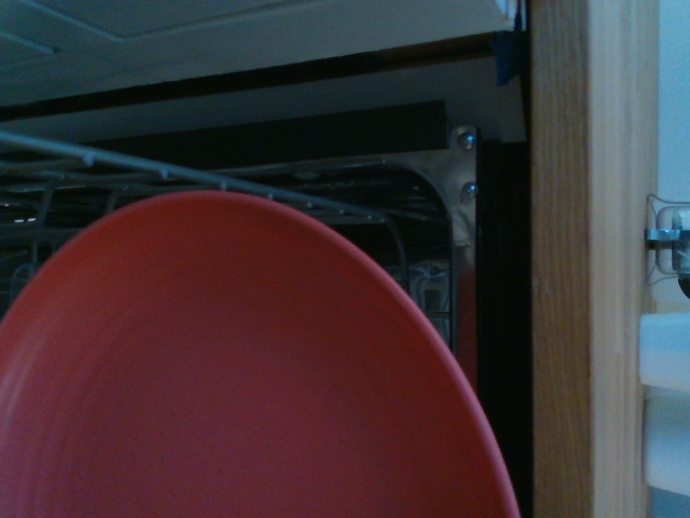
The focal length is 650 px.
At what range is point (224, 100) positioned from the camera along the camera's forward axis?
42.3 cm

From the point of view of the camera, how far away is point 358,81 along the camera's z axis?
14.69 inches

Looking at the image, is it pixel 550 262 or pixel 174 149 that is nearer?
pixel 550 262

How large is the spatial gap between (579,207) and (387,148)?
0.118 m

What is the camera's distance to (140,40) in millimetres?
327

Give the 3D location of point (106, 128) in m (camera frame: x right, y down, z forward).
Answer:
(-0.174, -0.090, 0.477)

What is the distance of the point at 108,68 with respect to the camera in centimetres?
37.2

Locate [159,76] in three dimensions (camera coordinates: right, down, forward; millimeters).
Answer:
(-109, -103, 383)

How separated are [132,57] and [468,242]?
0.204 m

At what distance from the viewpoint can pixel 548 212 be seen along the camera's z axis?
0.287 meters

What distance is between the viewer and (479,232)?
1.103 ft

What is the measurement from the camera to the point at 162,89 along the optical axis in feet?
1.417

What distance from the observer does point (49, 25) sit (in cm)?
30.8

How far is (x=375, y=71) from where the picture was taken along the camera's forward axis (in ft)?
1.203

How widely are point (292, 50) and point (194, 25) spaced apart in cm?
5.2

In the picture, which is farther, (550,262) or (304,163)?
(304,163)

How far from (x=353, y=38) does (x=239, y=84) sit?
0.378 feet

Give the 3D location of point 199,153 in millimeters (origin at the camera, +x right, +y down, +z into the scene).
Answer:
(-96, -65, 428)

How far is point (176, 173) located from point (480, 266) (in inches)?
6.46
